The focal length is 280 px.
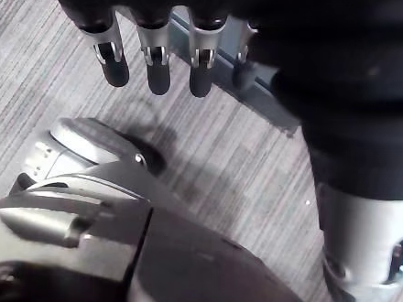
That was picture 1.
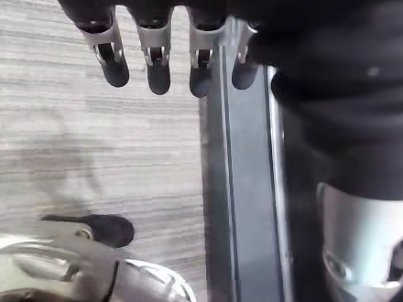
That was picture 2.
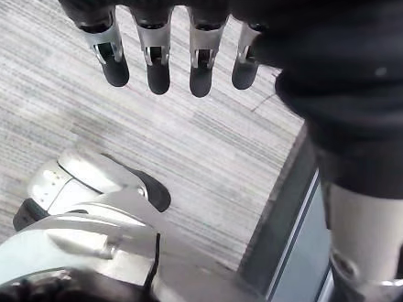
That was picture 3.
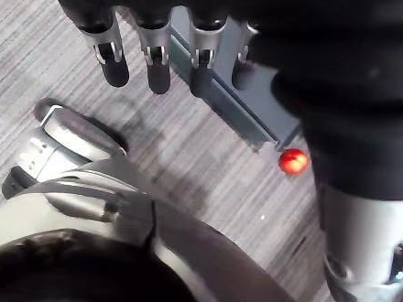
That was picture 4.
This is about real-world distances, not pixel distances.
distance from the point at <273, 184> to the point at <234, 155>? Looks like 121 millimeters.
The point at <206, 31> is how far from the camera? Close to 132 millimeters.
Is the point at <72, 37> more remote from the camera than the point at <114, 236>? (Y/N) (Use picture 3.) Y
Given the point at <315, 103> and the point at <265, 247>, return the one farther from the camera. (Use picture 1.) I think the point at <265, 247>.
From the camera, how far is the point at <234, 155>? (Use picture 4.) Maybe 636 millimeters.
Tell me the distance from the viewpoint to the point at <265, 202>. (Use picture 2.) It's about 579 millimeters away.
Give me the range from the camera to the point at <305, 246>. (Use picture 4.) I'd say 703 millimeters.
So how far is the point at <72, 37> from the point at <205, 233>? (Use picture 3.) It comes to 495 millimeters.
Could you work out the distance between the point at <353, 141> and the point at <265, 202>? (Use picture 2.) I'd say 530 millimeters.
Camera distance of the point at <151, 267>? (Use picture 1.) I'd estimate 110 millimeters.
